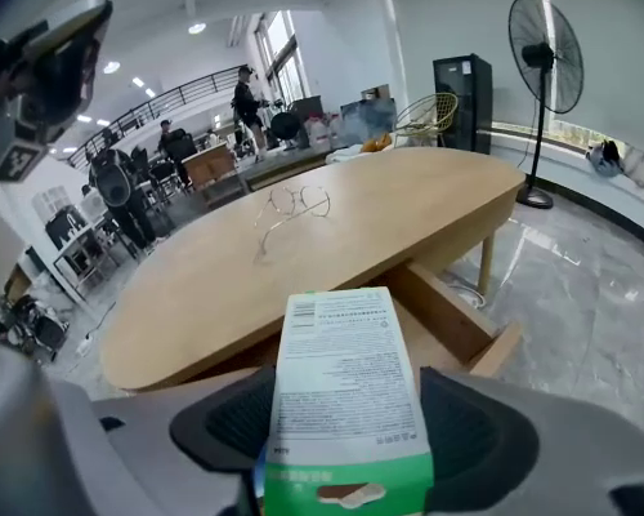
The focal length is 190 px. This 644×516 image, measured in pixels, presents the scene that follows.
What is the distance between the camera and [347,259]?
0.632 feet

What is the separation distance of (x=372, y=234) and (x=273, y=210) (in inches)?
8.87

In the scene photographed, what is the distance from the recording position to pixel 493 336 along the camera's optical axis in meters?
0.130

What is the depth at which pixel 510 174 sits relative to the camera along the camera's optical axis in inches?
11.18

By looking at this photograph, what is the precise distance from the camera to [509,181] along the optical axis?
259 mm

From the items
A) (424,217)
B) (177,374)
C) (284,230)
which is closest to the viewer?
(177,374)

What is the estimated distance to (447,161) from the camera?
0.404 meters

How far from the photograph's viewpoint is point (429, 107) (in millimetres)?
1813

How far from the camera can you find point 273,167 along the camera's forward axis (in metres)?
2.704

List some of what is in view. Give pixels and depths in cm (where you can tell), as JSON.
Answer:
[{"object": "drawer", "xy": [452, 317], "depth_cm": 16.9}, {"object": "box", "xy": [343, 382]}, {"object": "standing fan", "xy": [546, 40]}]

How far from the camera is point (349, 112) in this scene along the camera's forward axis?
2.142 m

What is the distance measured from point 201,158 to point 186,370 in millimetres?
2757

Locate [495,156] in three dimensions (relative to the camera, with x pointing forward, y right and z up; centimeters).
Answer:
(130.9, 160.0, 101.1)

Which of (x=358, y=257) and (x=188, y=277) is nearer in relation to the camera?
(x=358, y=257)

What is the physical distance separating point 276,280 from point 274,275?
0.39 inches

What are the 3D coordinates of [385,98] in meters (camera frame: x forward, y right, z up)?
(1.941, 0.717, 1.973)

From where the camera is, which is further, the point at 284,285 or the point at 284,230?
the point at 284,230

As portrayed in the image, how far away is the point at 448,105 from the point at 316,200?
1.686 metres
